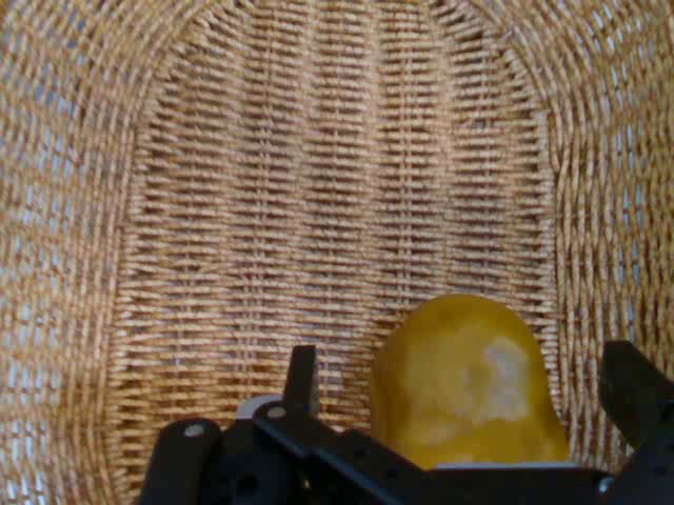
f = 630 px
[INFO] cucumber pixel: can't see any cucumber
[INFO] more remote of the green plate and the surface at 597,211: green plate not visible
